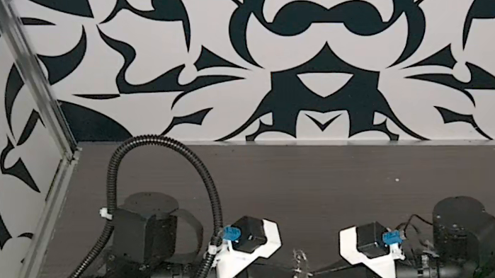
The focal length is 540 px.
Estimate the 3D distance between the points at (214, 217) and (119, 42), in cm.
66.0
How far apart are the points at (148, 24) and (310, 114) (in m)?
0.392
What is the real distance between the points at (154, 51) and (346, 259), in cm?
71.0
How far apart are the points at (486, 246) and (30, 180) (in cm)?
95.2
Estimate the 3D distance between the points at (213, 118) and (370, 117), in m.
0.357
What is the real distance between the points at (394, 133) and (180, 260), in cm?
78.0
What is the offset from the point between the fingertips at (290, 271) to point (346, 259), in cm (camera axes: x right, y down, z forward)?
6.3, -2.8, -10.1
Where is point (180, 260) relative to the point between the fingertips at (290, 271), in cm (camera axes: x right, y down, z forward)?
-12.4, -2.3, -7.5
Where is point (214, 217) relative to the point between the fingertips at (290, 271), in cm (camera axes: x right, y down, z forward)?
-7.7, -7.4, -12.0
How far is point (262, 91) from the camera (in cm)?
116.4
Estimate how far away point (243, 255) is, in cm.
57.8
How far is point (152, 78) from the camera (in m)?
1.140
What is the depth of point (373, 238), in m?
0.558
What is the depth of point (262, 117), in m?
1.216
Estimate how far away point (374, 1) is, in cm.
101.4
